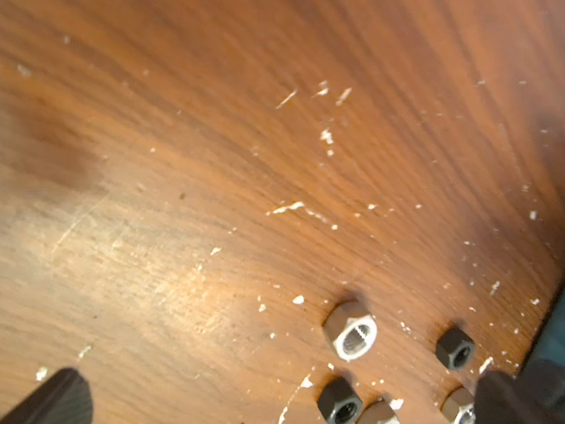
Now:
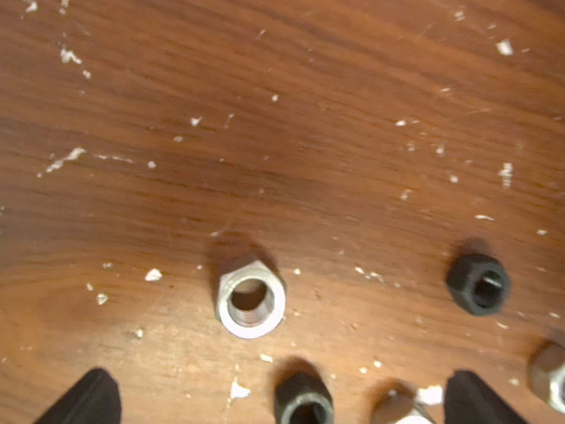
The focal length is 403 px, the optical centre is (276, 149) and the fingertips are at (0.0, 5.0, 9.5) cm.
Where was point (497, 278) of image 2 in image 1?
[468, 351]
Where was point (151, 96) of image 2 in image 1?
[357, 181]
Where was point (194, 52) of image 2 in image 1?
[394, 160]
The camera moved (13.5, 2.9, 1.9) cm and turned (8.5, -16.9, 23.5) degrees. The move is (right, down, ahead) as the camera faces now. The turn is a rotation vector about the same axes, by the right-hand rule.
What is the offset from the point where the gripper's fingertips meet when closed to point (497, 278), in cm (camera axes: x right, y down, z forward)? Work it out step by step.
In image 1: (468, 351)
Lens distortion: small
With the camera's turn undone = (468, 351) rotated by (-8.5, 16.9, -23.5) degrees = (783, 338)
Shift in x = 783 − 497 = 286 px
Pixels from centre = 783 − 276 = 507 px
Depth = (focal length × move right − pixels from centre × move ahead) / shift = (403 × 13.5 − 507 × 1.9) / 286 = (5440.5 − 963.3) / 286 = 4477.2 / 286 = 15.7 cm
Right of the camera ≈ 8.6 cm
Down from the camera ≈ 4.6 cm
Offset = (right, down, depth) − fingertips = (8.6, 4.6, 15.7) − (0.0, 5.0, 9.5) = (8.6, -0.4, 6.2) cm
Between the fingers? no
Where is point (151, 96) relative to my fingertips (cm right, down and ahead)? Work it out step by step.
In image 1: (357, 181)
Lens distortion: small
With the camera's turn undone = (357, 181) rotated by (-8.5, 16.9, -23.5) degrees = (513, 182)
Shift in x = 513 − 151 = 362 px
Pixels from centre = 513 − 276 = 237 px
Depth = (focal length × move right − pixels from centre × move ahead) / shift = (403 × 13.5 − 237 × 1.9) / 362 = (5440.5 − 450.3) / 362 = 4990.2 / 362 = 13.8 cm
Right of the camera = (x − centre x) × depth / focal length = (151 − 276) × 13.8 / 403 = -4.3 cm
Down from the camera = (y − centre y) × depth / focal length = (96 − 149) × 13.8 / 403 = -1.8 cm
Offset = (right, down, depth) − fingertips = (-4.3, -1.8, 13.8) − (0.0, 5.0, 9.5) = (-4.3, -6.8, 4.3) cm
Between the fingers? no
